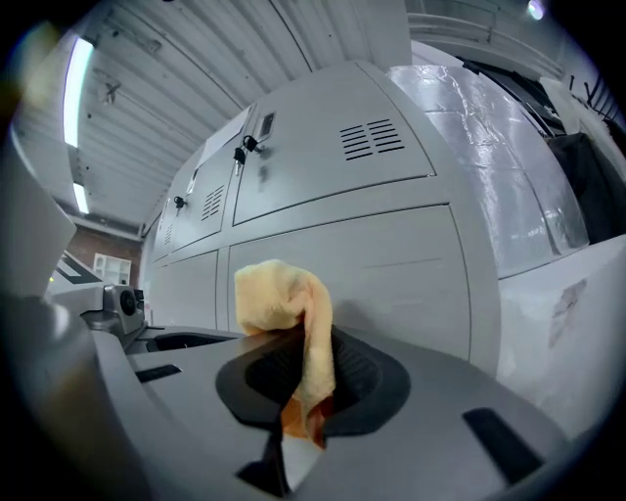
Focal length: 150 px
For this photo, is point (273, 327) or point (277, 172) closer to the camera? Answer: point (273, 327)
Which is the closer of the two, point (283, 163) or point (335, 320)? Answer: point (335, 320)
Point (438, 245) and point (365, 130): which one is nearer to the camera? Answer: point (438, 245)
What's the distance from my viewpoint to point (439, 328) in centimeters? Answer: 8.6 cm
